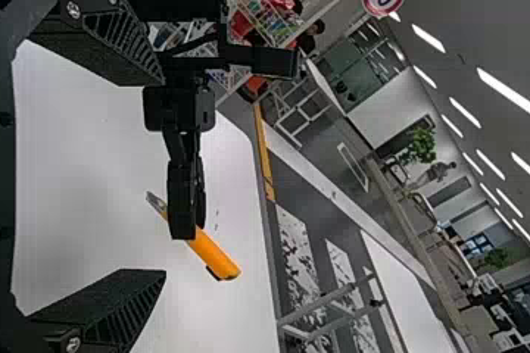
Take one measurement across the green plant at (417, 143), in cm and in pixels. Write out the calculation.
True size ≈ 80.8 cm
Endpoints: (417, 128), (417, 162)
Size in pixels = 162 - 128 = 34 px
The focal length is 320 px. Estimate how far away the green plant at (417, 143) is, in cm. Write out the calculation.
Depth = focal length · true size / size in pixels = 320 · 80.8 / 34 = 760.5 cm
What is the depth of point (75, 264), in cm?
35.8
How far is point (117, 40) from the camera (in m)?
0.138
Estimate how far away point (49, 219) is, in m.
0.364
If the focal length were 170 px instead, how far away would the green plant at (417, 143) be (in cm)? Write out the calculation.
Depth = focal length · true size / size in pixels = 170 · 80.8 / 34 = 404.0 cm
